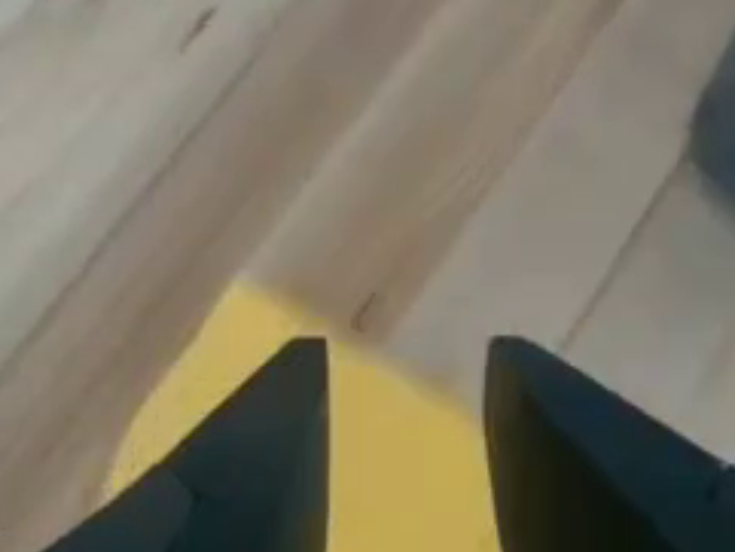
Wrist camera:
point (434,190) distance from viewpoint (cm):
28.4
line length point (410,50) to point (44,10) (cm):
10.3
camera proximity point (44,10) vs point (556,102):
point (44,10)
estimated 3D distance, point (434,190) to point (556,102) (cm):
4.9
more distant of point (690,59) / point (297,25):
point (690,59)
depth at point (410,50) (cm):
28.4
